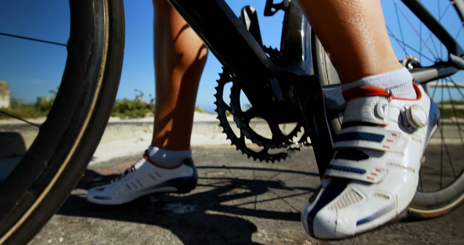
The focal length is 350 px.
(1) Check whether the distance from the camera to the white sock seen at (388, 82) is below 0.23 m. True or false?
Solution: False
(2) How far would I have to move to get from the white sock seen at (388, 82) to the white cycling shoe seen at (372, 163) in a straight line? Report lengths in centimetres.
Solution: That's roughly 11 cm.
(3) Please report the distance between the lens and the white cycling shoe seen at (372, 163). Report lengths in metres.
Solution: Its depth is about 0.44 m.
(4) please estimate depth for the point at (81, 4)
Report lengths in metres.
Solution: About 0.43 m.
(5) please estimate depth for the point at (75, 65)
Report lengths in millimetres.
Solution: Around 427 mm.
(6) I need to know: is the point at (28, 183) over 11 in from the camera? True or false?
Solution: True
